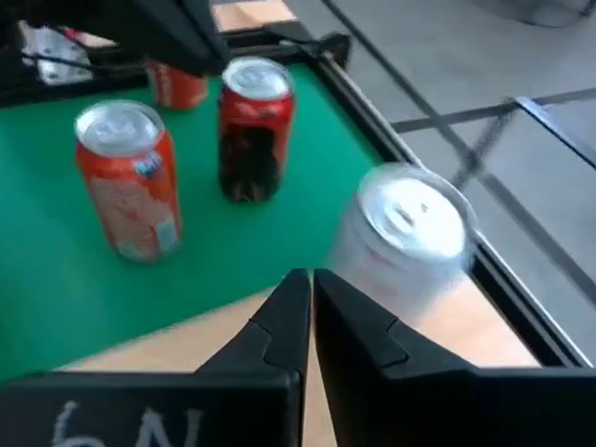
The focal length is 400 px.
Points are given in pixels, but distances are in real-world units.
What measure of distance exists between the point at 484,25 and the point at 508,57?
1.307 feet

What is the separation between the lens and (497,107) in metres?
2.13

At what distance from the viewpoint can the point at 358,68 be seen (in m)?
2.15

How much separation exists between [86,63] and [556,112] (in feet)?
7.85

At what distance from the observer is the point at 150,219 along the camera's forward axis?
0.29 meters

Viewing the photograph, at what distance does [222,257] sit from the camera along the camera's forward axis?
0.35 metres

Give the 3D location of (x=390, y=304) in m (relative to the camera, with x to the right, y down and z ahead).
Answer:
(0.044, 0.039, 0.194)

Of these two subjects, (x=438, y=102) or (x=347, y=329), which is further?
(x=438, y=102)

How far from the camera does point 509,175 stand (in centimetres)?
180.9

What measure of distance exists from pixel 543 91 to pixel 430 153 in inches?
39.05

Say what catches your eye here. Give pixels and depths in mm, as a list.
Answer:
- silver-topped can (406,230): 186 mm

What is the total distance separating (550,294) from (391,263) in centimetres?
153.2

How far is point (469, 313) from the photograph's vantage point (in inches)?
11.93

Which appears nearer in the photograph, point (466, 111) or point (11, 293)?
point (11, 293)

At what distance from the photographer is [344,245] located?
191 millimetres

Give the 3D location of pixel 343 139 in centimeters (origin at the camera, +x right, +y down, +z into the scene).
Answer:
(5.2, -9.7, 47.3)

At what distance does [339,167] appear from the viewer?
444mm

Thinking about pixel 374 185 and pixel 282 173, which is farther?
pixel 282 173
